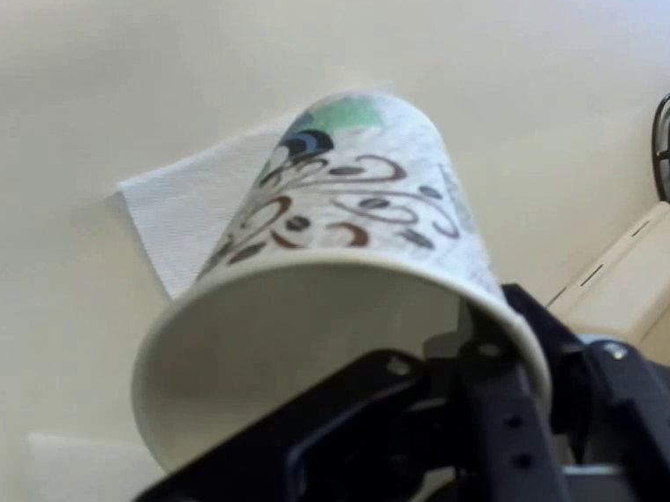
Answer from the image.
[request] Quick one: depth of pixel [283, 329], in cm? Digits only.
[reply] 18.3
[request] Distance of pixel [280, 6] from camera < 23 cm? Reply YES or NO.
[reply] NO
[request] Estimate depth: pixel [411, 494]. Answer in cm. Digits only.
[reply] 12.2
